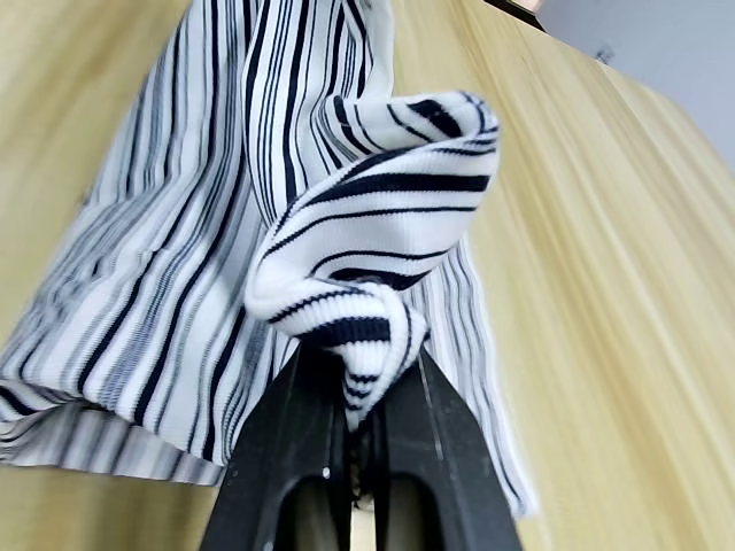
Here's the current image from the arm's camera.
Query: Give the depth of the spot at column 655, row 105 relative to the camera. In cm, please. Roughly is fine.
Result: 73
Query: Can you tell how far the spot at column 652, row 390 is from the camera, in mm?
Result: 279
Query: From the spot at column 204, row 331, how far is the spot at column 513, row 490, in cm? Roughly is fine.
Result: 18
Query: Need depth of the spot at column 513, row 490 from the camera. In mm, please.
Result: 190
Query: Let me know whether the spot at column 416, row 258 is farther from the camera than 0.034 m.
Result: Yes
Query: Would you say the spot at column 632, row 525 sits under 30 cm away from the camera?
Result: Yes
